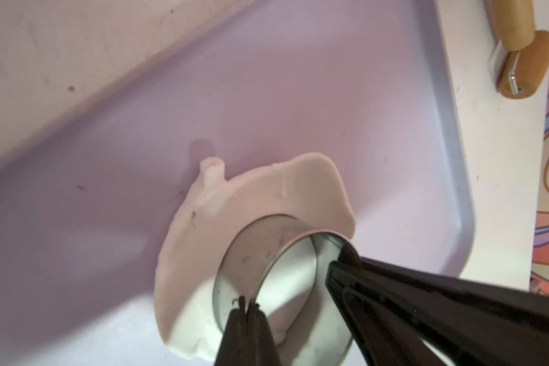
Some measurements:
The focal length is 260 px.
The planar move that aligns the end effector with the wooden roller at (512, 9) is twenty-one centimetres right and eleven centimetres up.
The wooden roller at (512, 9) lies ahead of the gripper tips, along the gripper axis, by eighteen centimetres.
